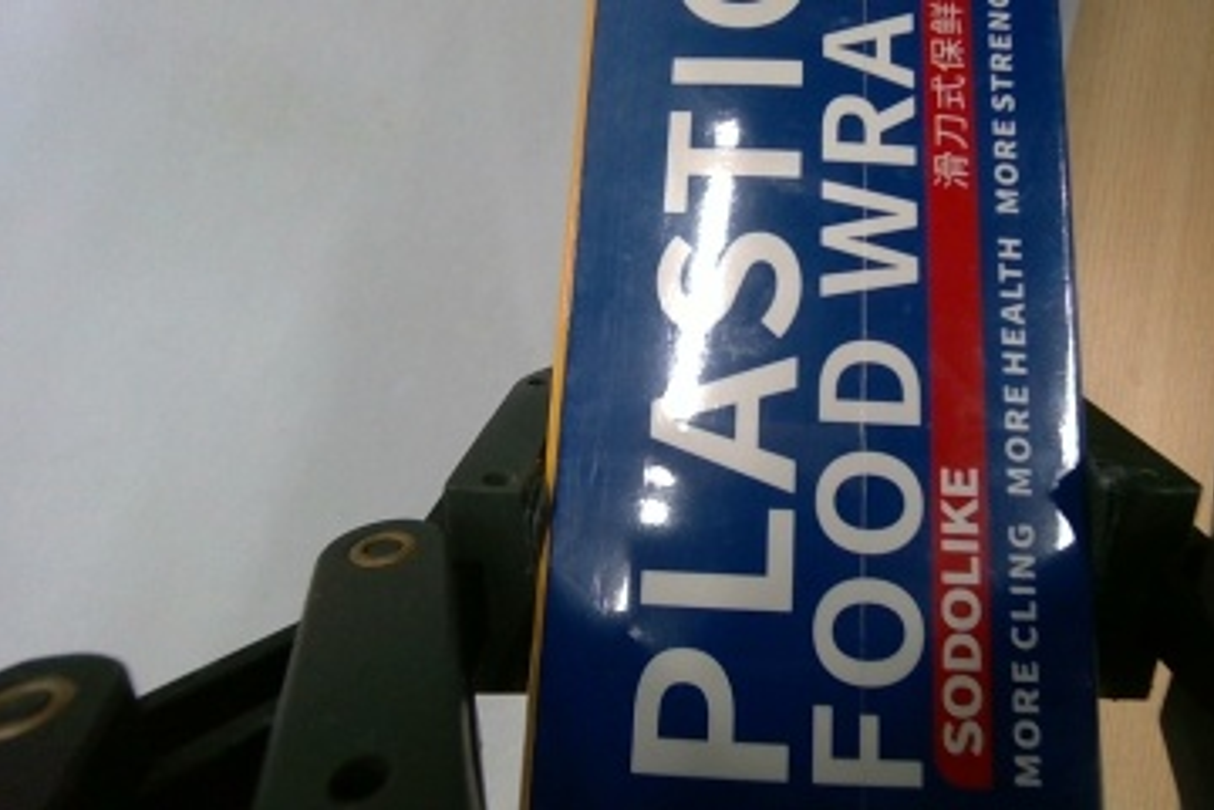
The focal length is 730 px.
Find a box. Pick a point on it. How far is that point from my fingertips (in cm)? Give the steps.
Where the fingertips would meet: pixel (773, 418), depth ≈ 11.2 cm
Box: pixel (821, 649), depth ≈ 7.3 cm
Forward = object depth − fingertip depth = 7.3 − 11.2 = -3.9 cm
Right of the fingertips ≈ 0.1 cm
Down from the fingertips ≈ 2.2 cm
Total distance = √(forward² + right² + down²) = √((-3.9)² + 0.1² + 2.2²) = 4.5 cm
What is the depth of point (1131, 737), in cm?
19.7
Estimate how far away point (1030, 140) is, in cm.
8.2
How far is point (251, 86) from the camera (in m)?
0.20
